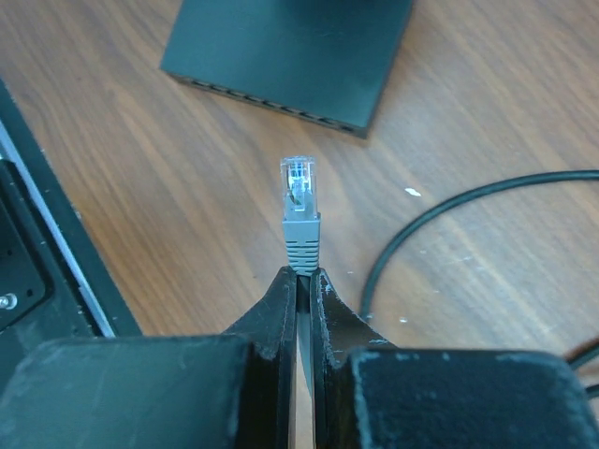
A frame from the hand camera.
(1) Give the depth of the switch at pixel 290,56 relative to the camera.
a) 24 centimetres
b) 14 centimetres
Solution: a
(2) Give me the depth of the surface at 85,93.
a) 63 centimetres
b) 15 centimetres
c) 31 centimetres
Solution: c
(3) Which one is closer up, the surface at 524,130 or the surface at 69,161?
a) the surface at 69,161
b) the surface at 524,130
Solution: b
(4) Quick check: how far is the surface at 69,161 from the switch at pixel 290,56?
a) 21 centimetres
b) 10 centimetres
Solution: a
